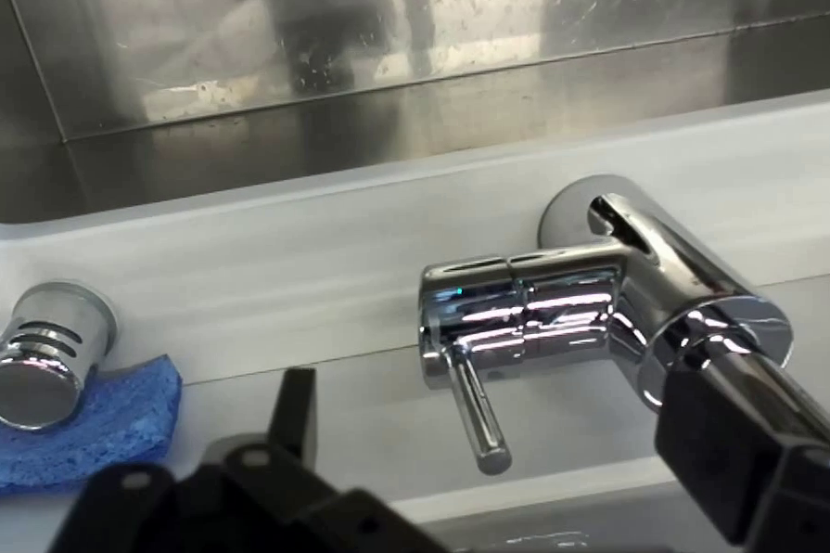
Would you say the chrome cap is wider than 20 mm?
yes
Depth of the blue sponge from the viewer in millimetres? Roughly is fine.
Depth: 279 mm.
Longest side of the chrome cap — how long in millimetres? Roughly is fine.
Best guess, 67 mm.
